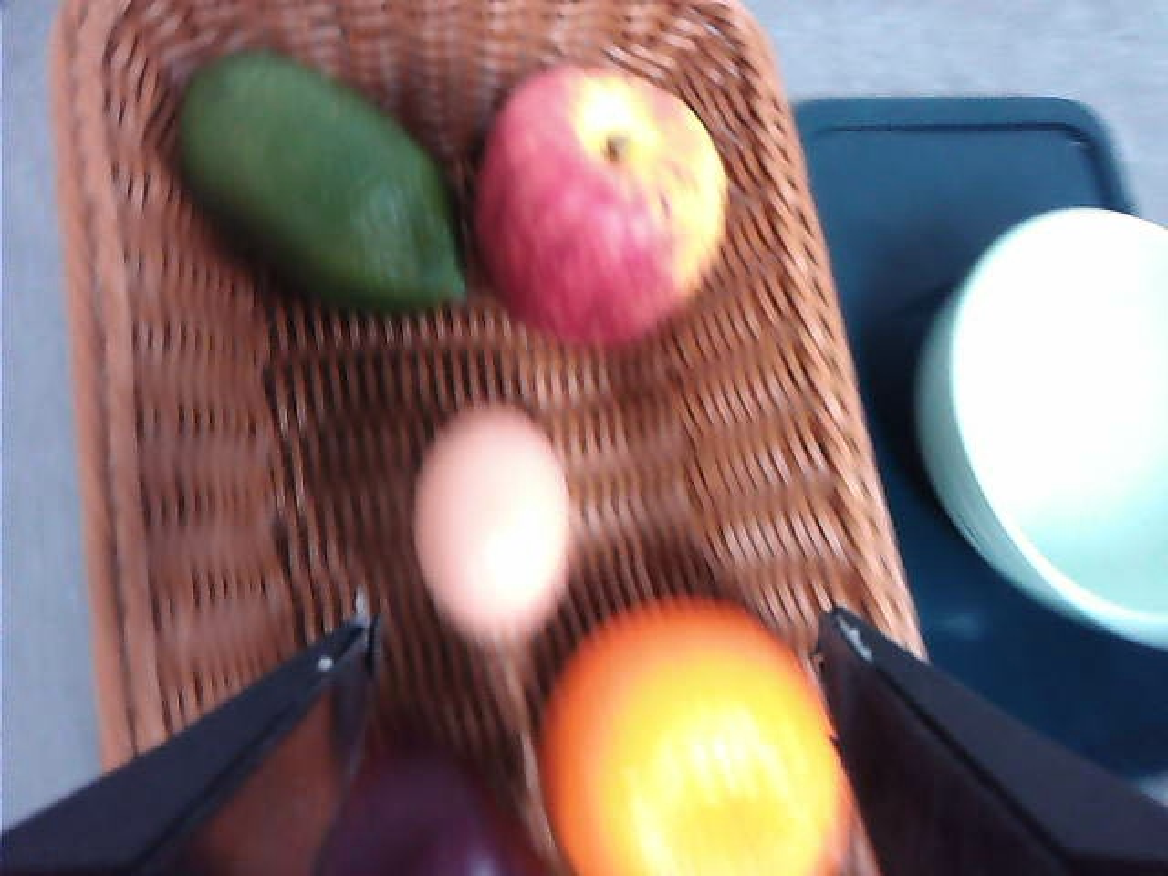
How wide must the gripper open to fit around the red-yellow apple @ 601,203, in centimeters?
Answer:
I'd say 7.0 cm.
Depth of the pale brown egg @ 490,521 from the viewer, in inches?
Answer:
Somewhere near 8.5 in.
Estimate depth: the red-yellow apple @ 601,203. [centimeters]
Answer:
Close to 21.1 cm.
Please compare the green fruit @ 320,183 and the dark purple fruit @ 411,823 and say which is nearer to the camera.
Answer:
The dark purple fruit, it seems.
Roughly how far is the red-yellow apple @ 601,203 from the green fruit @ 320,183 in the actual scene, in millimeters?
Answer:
It comes to 72 mm.
